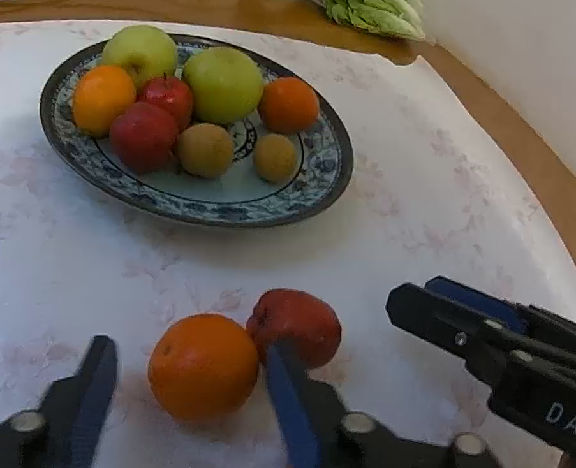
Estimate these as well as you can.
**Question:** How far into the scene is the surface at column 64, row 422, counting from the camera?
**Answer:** 6.7 cm

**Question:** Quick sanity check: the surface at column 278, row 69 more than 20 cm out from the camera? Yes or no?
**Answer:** yes

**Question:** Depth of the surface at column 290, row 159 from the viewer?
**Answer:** 19.7 cm

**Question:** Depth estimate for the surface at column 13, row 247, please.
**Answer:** 13.1 cm

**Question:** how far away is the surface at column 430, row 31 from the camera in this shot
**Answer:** 66.7 cm

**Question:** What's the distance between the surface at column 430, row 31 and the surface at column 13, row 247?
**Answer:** 78.2 cm

